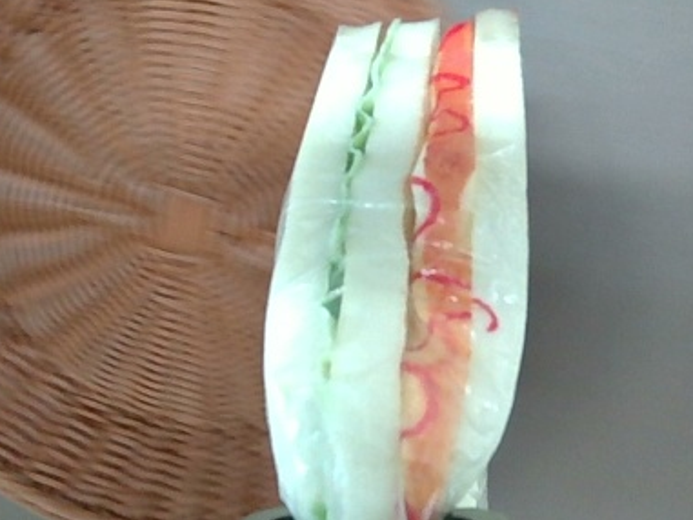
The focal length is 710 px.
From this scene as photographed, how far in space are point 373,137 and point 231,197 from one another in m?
0.208

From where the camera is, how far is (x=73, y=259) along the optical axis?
358 mm

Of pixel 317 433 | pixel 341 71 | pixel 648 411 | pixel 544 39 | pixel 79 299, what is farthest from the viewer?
pixel 79 299

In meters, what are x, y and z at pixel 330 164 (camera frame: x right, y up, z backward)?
(-0.003, 0.018, -0.135)

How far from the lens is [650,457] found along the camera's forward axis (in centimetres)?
34.2

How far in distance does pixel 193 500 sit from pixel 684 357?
24.4 cm

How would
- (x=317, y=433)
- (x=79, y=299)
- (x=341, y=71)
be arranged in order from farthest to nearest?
(x=79, y=299) → (x=341, y=71) → (x=317, y=433)

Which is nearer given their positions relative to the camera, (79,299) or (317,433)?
(317,433)

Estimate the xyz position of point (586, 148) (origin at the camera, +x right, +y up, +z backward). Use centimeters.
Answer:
(10.9, 5.1, -30.9)

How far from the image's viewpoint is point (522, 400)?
0.346m

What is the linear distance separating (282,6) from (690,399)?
26.6 centimetres

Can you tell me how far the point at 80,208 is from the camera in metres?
0.352

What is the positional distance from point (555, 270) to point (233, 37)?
0.180 m

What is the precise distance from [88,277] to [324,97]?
0.811 feet

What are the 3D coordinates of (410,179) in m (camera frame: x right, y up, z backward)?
(0.012, 0.015, -0.129)

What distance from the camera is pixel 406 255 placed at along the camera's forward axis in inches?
4.77

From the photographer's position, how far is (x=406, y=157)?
13.2 cm

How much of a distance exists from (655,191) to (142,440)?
27.5cm

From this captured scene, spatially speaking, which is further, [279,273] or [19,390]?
[19,390]

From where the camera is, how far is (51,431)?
0.361 metres

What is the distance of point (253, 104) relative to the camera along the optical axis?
0.322m

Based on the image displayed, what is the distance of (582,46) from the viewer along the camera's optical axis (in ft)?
0.979

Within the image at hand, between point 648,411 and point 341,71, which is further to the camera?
point 648,411
